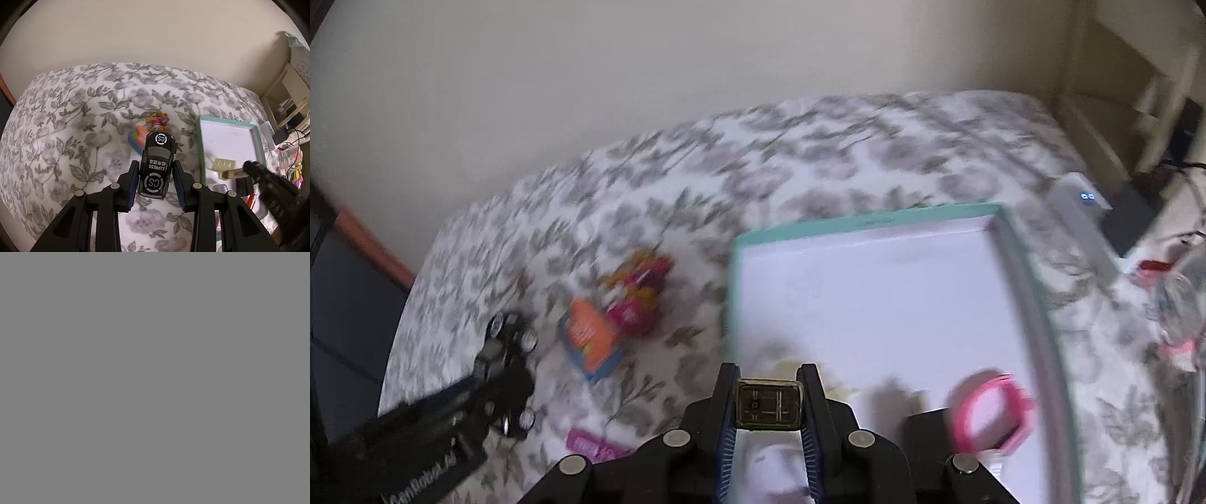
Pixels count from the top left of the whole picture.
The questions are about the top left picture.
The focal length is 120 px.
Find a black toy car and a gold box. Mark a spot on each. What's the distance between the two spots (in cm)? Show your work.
Black toy car: pixel (158, 165), depth ~ 10.4 cm
Gold box: pixel (235, 172), depth ~ 14.4 cm
Offset in the image plane ~ 12.5 cm
Depth offset = 14.4 - 10.4 = 4.0 cm
Straight-line distance = sqrt(offset in the image plane**2 + depth offset**2) = sqrt(12.5**2 + 4.0**2) = 13.1 cm
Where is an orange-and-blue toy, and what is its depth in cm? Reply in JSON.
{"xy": [138, 139], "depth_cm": 21.3}
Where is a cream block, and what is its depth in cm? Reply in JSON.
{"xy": [224, 165], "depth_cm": 20.5}
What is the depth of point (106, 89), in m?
0.325
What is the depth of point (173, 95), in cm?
32.9
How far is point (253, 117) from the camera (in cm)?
33.6
